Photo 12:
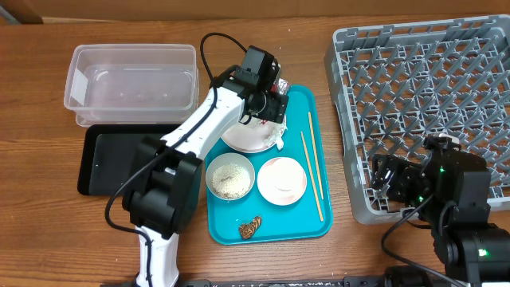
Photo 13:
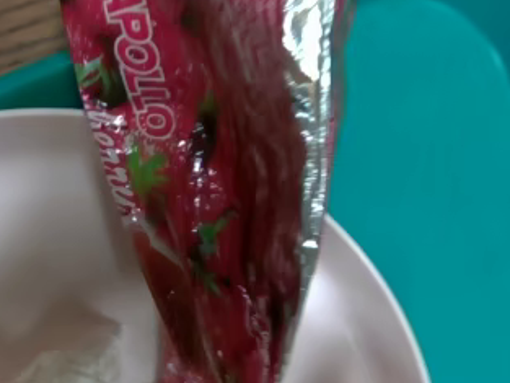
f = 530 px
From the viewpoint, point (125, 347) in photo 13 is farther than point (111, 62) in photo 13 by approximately 0.03 m.
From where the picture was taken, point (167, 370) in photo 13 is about 0.12 m away.
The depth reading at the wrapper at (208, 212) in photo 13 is 0.11 m.
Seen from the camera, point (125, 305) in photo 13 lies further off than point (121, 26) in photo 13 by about 0.04 m.
